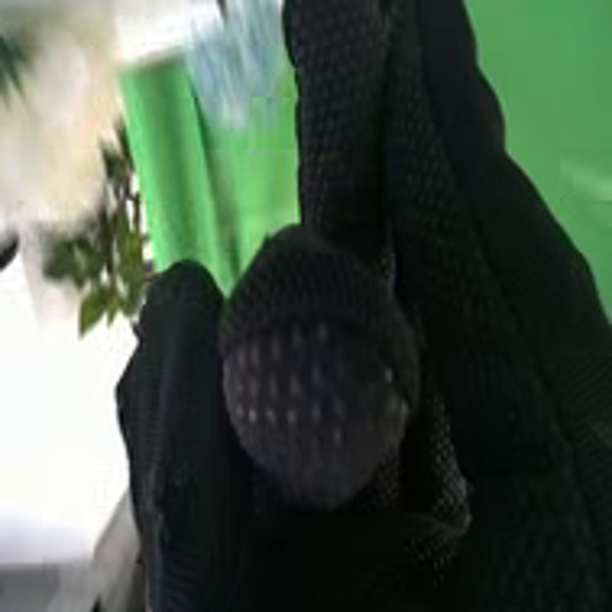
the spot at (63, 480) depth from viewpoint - 2.49 m.
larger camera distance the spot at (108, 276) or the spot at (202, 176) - The spot at (108, 276).
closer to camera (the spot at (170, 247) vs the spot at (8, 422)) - The spot at (170, 247).
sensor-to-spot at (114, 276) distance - 2.65 m.
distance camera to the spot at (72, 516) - 2.54 m.
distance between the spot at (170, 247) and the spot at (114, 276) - 1.67 m.
